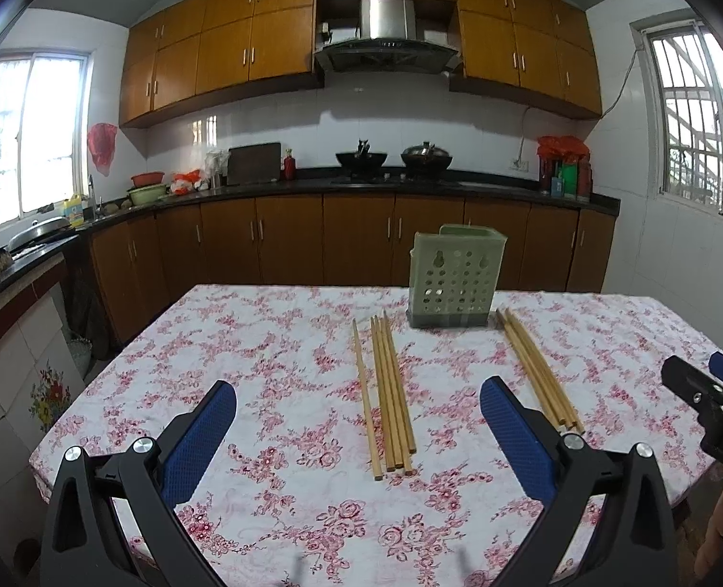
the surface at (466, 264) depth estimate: 39.8 centimetres.
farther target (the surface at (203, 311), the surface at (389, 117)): The surface at (389, 117).
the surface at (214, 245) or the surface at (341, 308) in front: The surface at (341, 308).
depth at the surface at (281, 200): 151.1 centimetres.
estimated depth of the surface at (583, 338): 39.5 centimetres.
